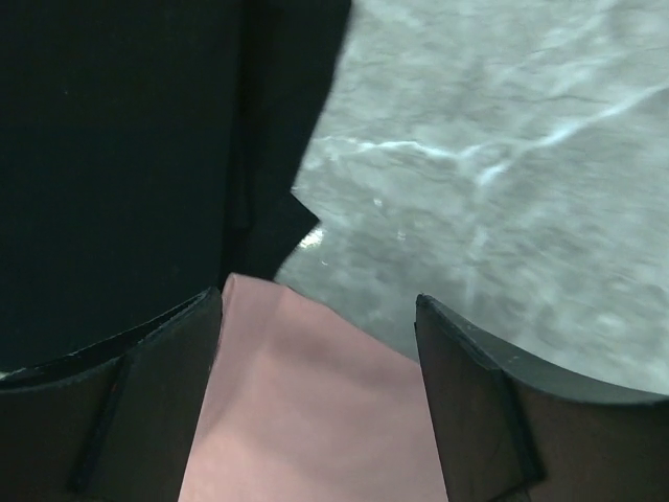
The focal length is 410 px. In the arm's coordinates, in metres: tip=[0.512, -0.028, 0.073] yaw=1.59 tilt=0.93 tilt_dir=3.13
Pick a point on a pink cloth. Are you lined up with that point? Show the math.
Pink cloth: at (315, 415)
Going straight down, the gripper lands at: (317, 293)
Gap right in the picture ≈ 0.000 m
Gap up in the picture ≈ -0.062 m
Picture right, in the arm's axes = (cos(yaw), sin(yaw)) = (cos(1.59), sin(1.59)) = (-0.019, 1.000)
Picture up, in the arm's axes = (-sin(yaw), cos(yaw)) = (-1.000, -0.019)
Move = gap right × picture right + gap up × picture up = 0.000 × (-0.019, 1.000) + (-0.062) × (-1.000, -0.019) = (0.062, 0.001) m
New position = tip + move = (0.512, -0.028) + (0.062, 0.001) = (0.574, -0.027) m
Distance to move = √(0.062² + 0.001²) = 0.062 m
Lined up (within 0.02 m)? 0.062 ≥ 0.02, so no
